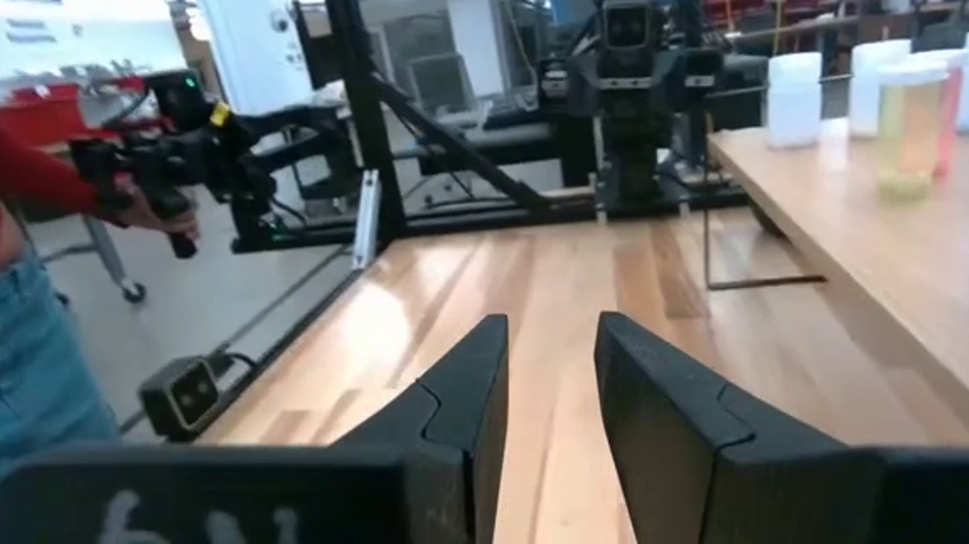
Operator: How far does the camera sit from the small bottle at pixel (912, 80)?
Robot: 240 millimetres
